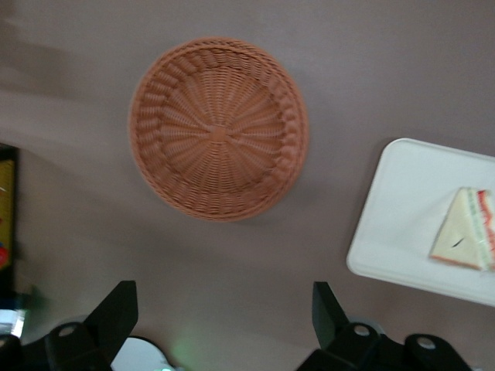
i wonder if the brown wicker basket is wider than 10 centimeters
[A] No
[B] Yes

B

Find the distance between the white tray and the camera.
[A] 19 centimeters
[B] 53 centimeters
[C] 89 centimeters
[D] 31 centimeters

B

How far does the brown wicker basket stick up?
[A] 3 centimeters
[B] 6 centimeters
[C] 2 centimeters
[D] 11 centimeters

B

